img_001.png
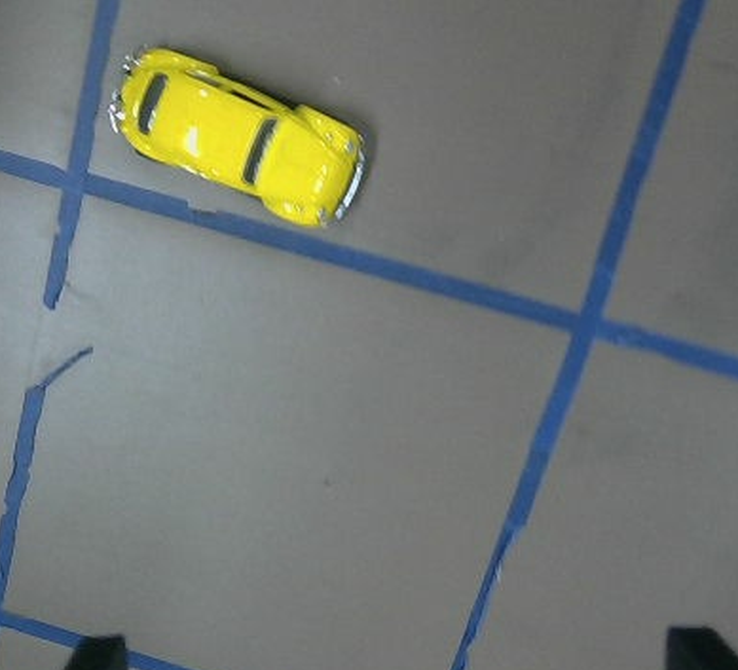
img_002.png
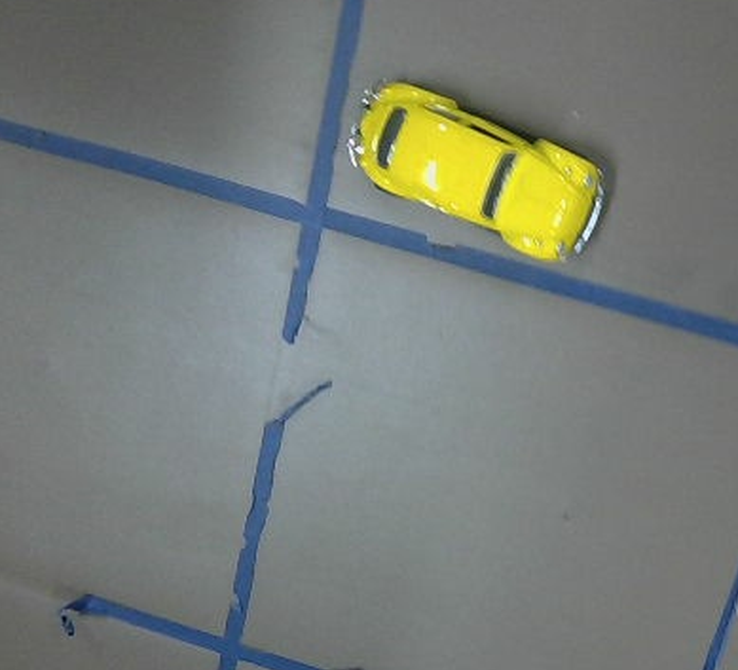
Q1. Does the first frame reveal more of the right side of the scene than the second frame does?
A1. yes

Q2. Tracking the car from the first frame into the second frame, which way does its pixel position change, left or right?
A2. right

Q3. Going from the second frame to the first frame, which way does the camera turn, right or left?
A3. right

